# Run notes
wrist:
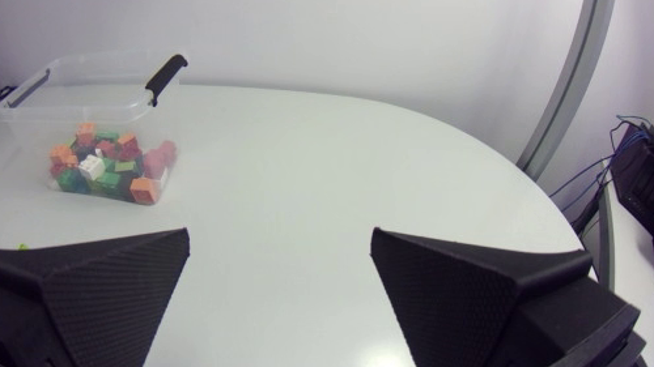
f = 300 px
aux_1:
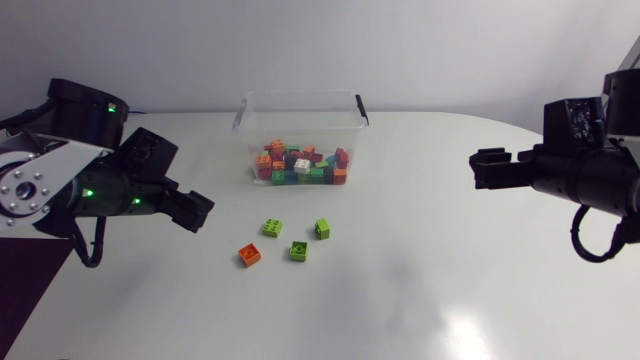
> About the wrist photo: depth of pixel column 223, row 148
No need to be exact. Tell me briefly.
I'd say 49 centimeters.
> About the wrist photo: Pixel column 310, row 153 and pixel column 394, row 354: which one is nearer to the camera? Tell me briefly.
Pixel column 394, row 354, I think.
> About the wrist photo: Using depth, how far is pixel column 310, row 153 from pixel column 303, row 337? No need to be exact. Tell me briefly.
Looks like 32 centimeters.
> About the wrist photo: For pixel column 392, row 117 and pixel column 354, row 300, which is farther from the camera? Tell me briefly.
I'd go with pixel column 392, row 117.
